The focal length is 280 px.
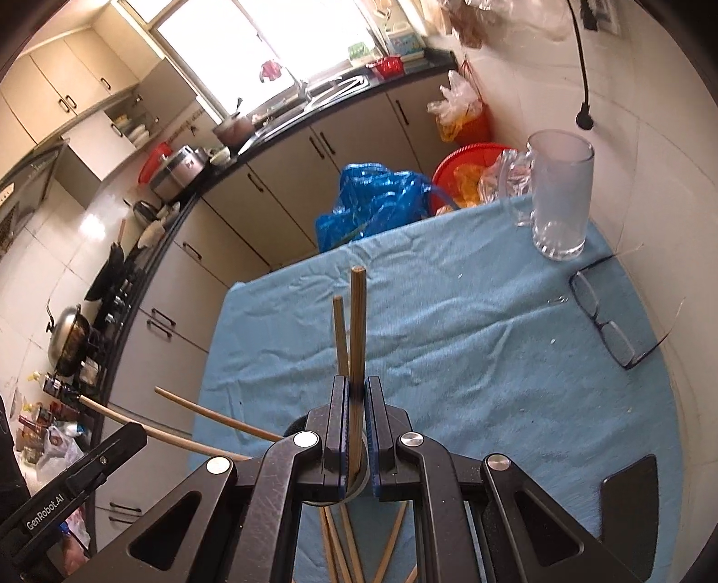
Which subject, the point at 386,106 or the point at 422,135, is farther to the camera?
the point at 422,135

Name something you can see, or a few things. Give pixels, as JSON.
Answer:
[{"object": "holder", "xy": [298, 425]}, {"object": "glass mug", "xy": [561, 197]}]

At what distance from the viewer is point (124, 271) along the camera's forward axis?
3.191 ft

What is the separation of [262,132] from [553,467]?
68.41 inches

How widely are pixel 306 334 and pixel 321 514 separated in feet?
0.830

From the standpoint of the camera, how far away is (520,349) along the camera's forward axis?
0.264 meters

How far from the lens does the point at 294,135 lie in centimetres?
110.5

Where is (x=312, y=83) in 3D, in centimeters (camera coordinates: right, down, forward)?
(-26.7, -125.6, 133.3)

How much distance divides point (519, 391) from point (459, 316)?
0.379ft

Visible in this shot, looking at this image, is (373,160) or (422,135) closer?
(422,135)

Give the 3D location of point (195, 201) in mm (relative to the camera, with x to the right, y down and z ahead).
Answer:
(-860, -493, 1260)

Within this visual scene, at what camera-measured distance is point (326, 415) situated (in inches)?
3.57

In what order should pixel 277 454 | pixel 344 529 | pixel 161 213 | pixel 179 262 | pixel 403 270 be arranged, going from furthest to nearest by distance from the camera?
pixel 161 213
pixel 179 262
pixel 403 270
pixel 344 529
pixel 277 454

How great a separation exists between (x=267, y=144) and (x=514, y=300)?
123.8cm

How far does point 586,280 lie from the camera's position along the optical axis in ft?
0.795

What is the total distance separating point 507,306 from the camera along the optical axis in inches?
11.73

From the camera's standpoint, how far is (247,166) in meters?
1.209

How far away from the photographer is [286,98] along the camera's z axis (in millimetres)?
1428
